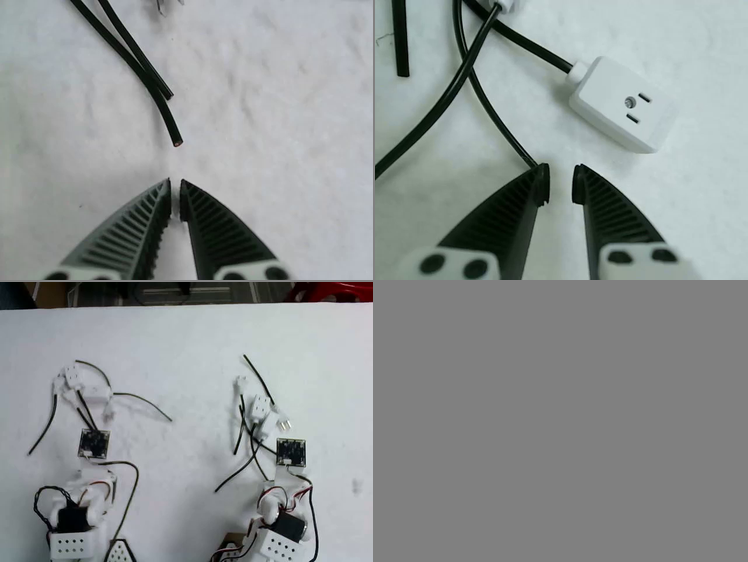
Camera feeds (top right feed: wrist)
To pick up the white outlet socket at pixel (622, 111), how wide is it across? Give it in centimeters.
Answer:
The width across the white outlet socket at pixel (622, 111) works out to 3.8 centimeters.
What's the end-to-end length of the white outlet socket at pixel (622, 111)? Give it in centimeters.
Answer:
End to end, the white outlet socket at pixel (622, 111) spans about 5.6 centimeters.
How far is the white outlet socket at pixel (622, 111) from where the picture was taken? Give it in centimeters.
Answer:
The estimated depth of the white outlet socket at pixel (622, 111) from the camera is 14.5 centimeters.
